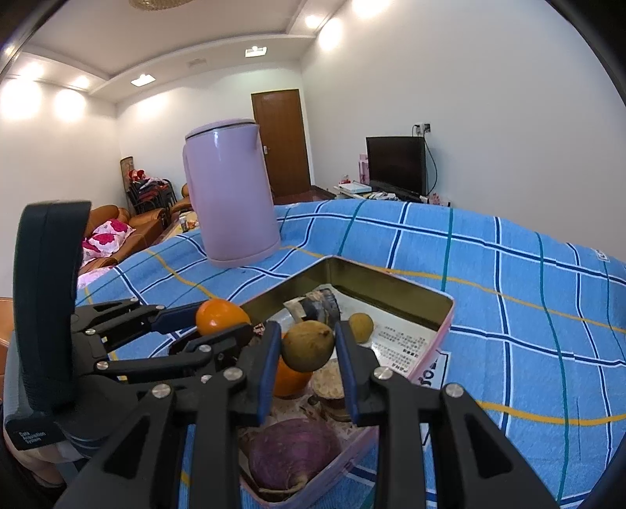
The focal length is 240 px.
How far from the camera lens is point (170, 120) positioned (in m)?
3.17

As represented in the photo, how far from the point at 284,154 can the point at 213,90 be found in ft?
6.09

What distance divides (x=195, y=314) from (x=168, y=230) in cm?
212.7

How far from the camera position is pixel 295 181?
4293mm

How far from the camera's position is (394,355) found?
18.8 cm

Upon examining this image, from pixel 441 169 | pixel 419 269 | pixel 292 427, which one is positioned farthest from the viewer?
pixel 441 169

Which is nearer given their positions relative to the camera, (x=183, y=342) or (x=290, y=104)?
(x=183, y=342)

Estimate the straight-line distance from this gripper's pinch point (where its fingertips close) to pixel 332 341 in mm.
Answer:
16

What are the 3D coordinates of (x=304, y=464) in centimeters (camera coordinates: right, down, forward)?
(-0.1, 9.0, 8.2)

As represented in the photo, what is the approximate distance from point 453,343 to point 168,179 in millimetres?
4613

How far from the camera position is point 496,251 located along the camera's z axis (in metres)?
0.26

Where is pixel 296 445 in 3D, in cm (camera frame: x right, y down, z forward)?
(-0.5, 8.4, 9.1)

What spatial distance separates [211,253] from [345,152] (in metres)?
2.92

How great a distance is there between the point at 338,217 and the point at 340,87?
9.679 feet

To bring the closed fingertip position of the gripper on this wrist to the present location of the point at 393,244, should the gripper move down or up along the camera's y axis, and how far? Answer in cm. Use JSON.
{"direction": "up", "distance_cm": 7.1}

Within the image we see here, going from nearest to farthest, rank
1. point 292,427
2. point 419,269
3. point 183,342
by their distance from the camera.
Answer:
1. point 292,427
2. point 183,342
3. point 419,269

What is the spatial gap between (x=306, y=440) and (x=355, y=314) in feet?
0.44

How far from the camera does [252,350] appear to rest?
9.6cm

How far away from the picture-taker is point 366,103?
2012 millimetres

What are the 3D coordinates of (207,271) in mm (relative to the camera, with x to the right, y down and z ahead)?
(-161, 6, 368)

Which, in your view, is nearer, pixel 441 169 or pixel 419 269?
pixel 419 269

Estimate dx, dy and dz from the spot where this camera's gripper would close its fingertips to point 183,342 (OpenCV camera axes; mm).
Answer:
(-101, 24, 42)

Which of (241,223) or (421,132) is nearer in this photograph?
(241,223)

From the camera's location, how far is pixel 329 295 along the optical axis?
0.22 metres

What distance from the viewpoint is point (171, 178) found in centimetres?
361.9

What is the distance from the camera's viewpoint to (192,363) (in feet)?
0.35

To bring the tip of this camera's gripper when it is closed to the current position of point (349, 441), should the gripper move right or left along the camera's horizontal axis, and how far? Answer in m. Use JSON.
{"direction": "right", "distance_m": 0.027}
